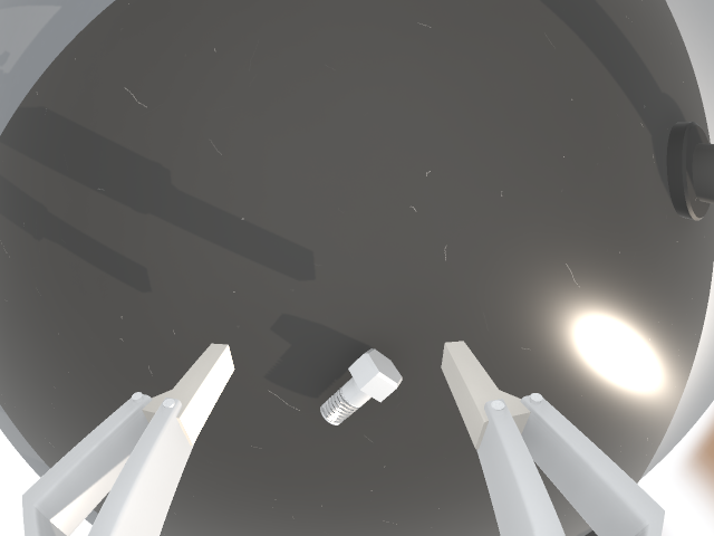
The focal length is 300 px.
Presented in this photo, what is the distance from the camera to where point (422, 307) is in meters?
0.157

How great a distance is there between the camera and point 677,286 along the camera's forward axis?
17.3 centimetres

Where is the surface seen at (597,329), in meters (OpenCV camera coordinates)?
(0.186, 0.048, 0.173)

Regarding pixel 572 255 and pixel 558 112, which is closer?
pixel 558 112

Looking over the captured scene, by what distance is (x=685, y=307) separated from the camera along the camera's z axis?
18.3 cm

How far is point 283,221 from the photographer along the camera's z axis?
0.140 m

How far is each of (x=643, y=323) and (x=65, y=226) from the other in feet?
1.535

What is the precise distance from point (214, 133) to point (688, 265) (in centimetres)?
42.4

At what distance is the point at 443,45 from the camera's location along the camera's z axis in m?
0.118

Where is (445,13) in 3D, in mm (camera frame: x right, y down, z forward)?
(47, -135, 112)

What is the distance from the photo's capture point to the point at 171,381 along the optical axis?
6.42 inches

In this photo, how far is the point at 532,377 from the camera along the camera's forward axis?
0.179 meters

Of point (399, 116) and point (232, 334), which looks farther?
point (232, 334)

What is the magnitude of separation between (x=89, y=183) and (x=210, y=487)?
26.8 centimetres

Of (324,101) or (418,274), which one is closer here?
(324,101)

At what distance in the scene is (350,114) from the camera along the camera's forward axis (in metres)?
0.127

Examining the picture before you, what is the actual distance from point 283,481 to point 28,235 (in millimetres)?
289

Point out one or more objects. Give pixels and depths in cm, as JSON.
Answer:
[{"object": "bolt", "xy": [369, 380], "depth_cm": 13.9}]
